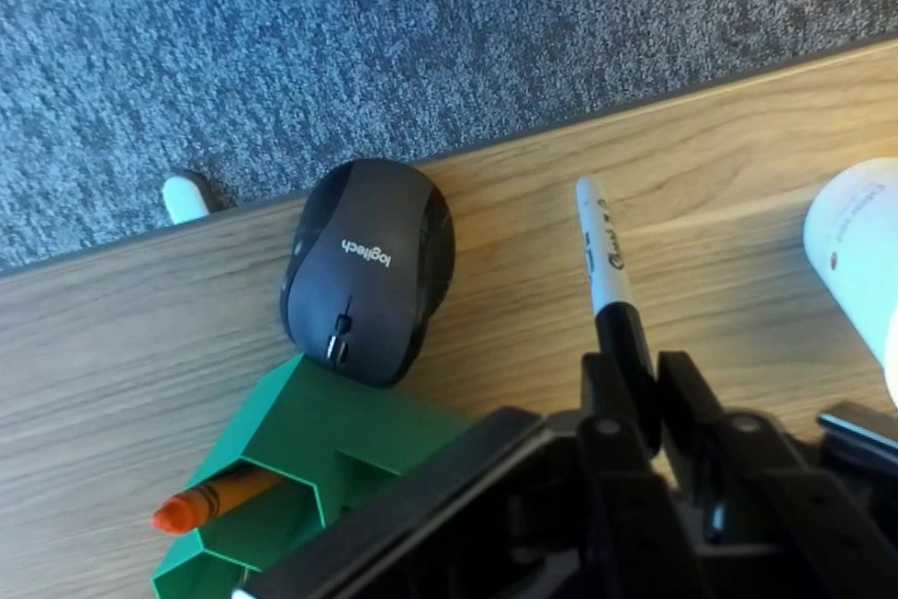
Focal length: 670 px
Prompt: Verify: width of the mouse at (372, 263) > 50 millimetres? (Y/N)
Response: Y.

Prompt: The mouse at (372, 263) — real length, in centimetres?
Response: I make the mouse at (372, 263) about 9.7 centimetres.

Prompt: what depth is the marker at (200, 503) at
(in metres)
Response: It's 0.243 metres away.

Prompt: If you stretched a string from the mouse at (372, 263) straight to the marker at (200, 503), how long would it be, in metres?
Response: Estimated: 0.109 metres.

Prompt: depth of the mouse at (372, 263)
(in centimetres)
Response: 27.2 centimetres or so.

